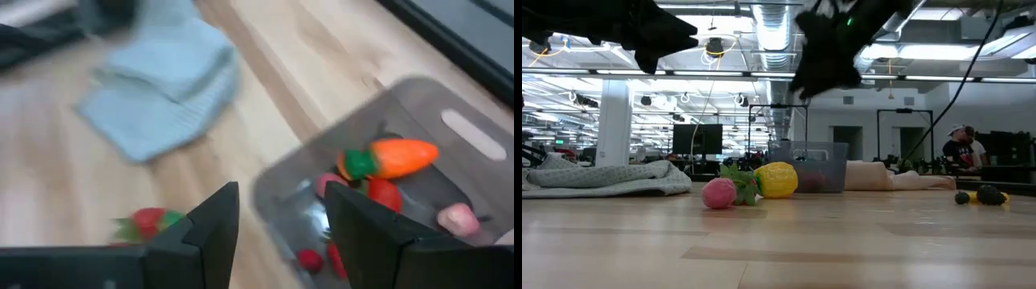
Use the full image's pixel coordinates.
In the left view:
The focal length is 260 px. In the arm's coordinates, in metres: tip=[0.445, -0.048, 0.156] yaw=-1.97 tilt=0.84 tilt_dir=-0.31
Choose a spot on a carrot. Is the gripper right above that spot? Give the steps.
Carrot: pixel (393, 157)
Spot straight below the gripper: (285, 243)
Error right in the image ≈ 0.105 m
Error up in the image ≈ 0.072 m
Image right, in the arm's axes = (cos(yaw), sin(yaw)) = (cos(-1.97), sin(-1.97)) = (-0.389, -0.921)
Image up, in the arm's axes = (-sin(yaw), cos(yaw)) = (0.921, -0.389)
Move = error right × image right + error up × image up = 0.105 × (-0.389, -0.921) + 0.072 × (0.921, -0.389) = (0.025, -0.125) m
Goal = tip + move = (0.445, -0.048) + (0.025, -0.125) = (0.470, -0.173) m
Distance to move = √(0.025² + (-0.125)²) = 0.127 m
Lined up (within 0.02 m)? 0.127 ≥ 0.02, so no
